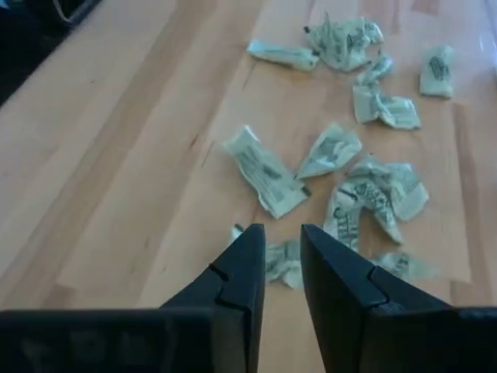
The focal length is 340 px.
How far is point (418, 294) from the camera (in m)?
0.063
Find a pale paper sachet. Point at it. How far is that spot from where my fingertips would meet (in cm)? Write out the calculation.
Where the fingertips would meet: at (291, 242), depth ≈ 10.9 cm
Pale paper sachet: at (282, 191), depth ≈ 20.7 cm
Ahead = object depth - fingertip depth = 20.7 - 10.9 = 9.8 cm
Right of the fingertips ≈ 0.4 cm
Down from the fingertips ≈ -1.5 cm
Total distance = √(ahead² + right² + down²) = √(9.8² + 0.4² + (-1.5)²) = 9.9 cm
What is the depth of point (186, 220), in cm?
19.6
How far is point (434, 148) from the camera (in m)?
0.245
